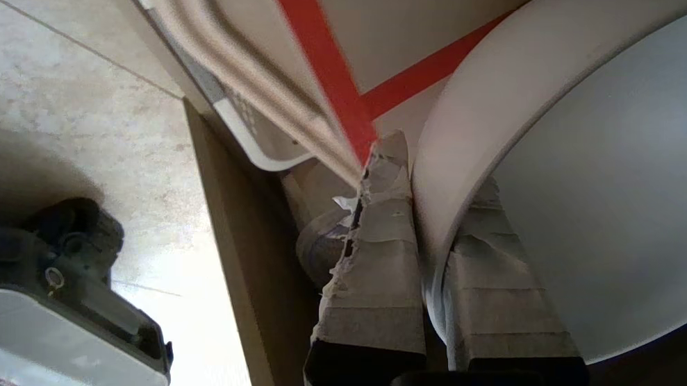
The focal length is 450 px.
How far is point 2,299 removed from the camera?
0.41 metres

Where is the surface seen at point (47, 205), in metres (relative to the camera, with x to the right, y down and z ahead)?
(-0.387, 0.015, 0.624)

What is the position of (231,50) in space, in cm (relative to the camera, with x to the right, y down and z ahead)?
(-4.8, -6.1, 19.5)

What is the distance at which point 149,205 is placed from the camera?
68.6cm

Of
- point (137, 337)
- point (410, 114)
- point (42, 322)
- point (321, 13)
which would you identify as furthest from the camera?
point (137, 337)

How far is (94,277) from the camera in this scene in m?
0.53

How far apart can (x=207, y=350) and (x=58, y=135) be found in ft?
1.76

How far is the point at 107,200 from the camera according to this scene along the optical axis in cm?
65.5

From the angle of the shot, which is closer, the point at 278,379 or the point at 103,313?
the point at 278,379

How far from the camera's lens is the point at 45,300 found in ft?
1.41

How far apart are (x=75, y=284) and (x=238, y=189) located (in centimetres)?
18.6

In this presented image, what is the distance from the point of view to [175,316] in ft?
2.78

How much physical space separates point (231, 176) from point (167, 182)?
23.9cm

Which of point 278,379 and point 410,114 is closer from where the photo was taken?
point 410,114

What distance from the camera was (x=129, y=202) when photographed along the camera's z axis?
26.37 inches

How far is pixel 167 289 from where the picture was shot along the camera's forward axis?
79.9cm

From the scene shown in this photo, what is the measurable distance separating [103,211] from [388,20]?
0.58 metres
